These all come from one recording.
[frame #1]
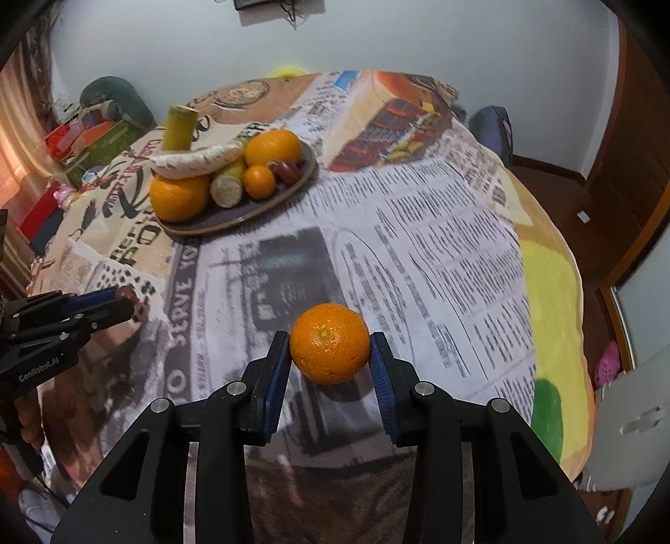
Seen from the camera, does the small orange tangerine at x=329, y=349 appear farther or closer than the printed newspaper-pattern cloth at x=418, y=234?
closer
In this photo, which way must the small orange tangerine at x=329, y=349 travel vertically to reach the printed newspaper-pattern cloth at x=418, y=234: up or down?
up
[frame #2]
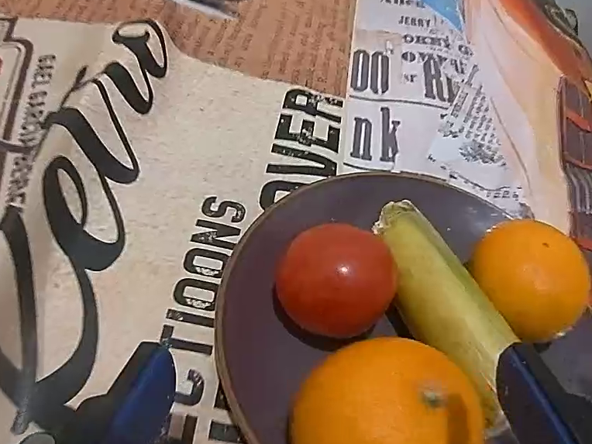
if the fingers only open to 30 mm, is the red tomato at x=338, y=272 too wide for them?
yes
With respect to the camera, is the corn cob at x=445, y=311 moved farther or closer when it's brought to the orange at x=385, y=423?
closer
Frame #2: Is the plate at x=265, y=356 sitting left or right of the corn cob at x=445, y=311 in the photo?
left
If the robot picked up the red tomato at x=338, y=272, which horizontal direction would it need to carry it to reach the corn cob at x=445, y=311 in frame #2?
right
